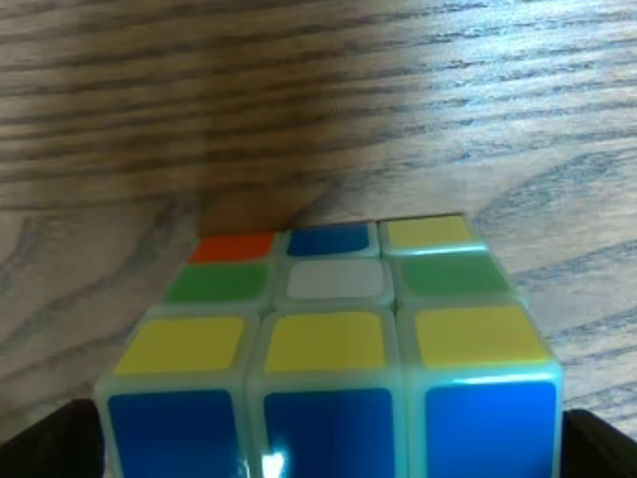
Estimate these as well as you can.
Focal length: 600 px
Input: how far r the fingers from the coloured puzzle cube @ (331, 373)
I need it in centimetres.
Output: 3.0 cm.
